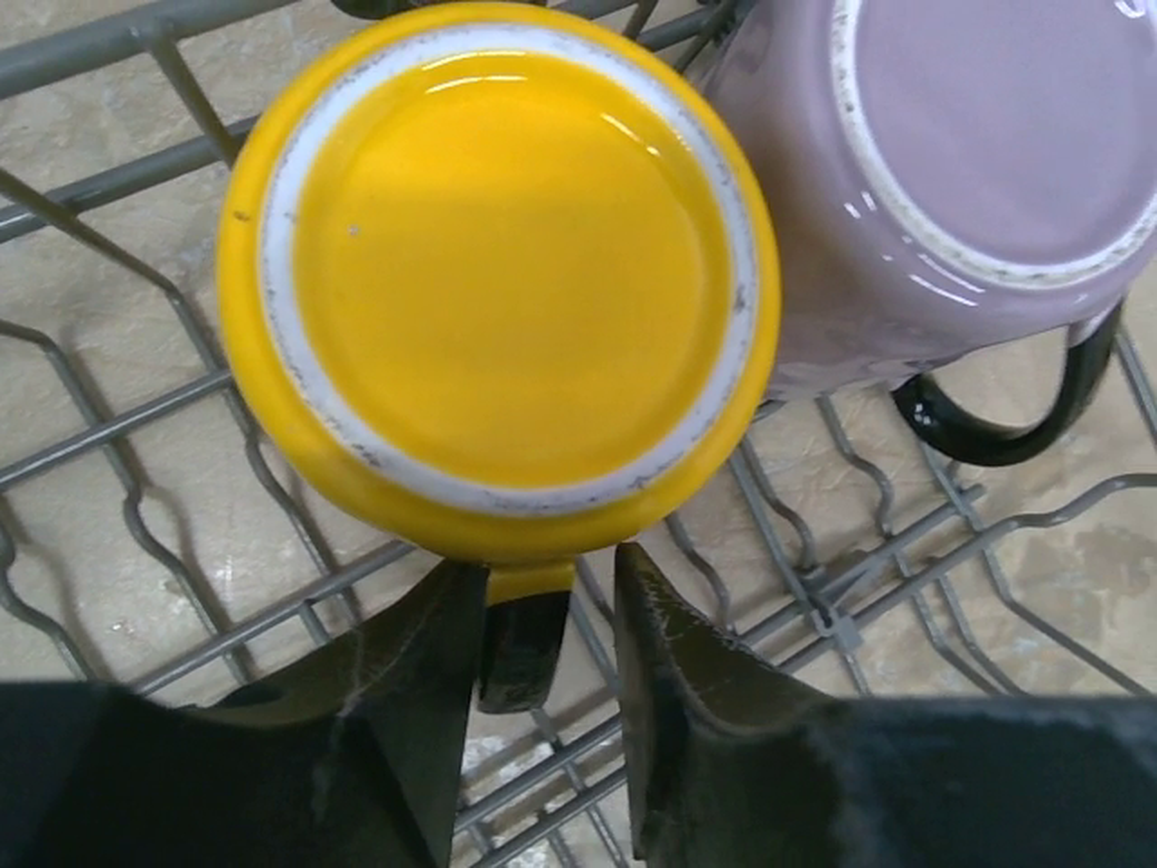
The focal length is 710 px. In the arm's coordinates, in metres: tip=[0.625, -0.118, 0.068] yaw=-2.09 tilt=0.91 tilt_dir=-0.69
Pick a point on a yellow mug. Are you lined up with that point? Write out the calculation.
Yellow mug: pixel (507, 254)
Going straight down, the gripper lands at: (548, 558)
Gap right in the picture: about -0.016 m
Gap up in the picture: about 0.048 m
Picture right, in the arm's axes = (cos(yaw), sin(yaw)) = (cos(-2.09), sin(-2.09)) = (-0.496, -0.868)
Picture up, in the arm's axes = (-sin(yaw), cos(yaw)) = (0.868, -0.496)
Move = gap right * picture right + gap up * picture up = -0.016 * (-0.496, -0.868) + 0.048 * (0.868, -0.496) = (0.050, -0.010) m
New position = tip + move = (0.625, -0.118) + (0.050, -0.010) = (0.675, -0.128) m
Distance to move = sqrt(0.050^2 + (-0.010)^2) = 0.051 m
Lined up (within 0.02 m)? 0.051 >= 0.02, so no
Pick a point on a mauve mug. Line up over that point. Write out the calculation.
Mauve mug: pixel (977, 145)
Going straight down, the gripper lands at: (548, 558)
Gap right in the picture: about 0.062 m
Gap up in the picture: about 0.071 m
Picture right, in the arm's axes = (cos(yaw), sin(yaw)) = (cos(-2.09), sin(-2.09)) = (-0.496, -0.868)
Picture up, in the arm's axes = (-sin(yaw), cos(yaw)) = (0.868, -0.496)
Move = gap right * picture right + gap up * picture up = 0.062 * (-0.496, -0.868) + 0.071 * (0.868, -0.496) = (0.031, -0.089) m
New position = tip + move = (0.625, -0.118) + (0.031, -0.089) = (0.656, -0.207) m
Distance to move = sqrt(0.031^2 + (-0.089)^2) = 0.094 m
Lined up to begin with (within 0.02 m)? 0.094 >= 0.02, so no
